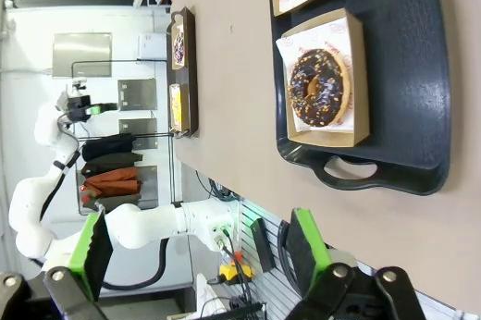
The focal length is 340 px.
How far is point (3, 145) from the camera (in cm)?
387.2
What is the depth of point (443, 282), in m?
0.229
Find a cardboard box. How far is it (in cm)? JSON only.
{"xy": [339, 136], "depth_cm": 35.9}
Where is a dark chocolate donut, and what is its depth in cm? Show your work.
Location: (316, 84)
Edge pixels: (314, 50), (321, 126)
Span in the image = sqrt((321 - 314)^2 + (126 - 50)^2) = 76 px
Physical span: about 9.0 cm
Depth = focal length * physical span / span in the image = 340 * 9.0 / 76 = 40.3 cm
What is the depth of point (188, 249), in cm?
459.0
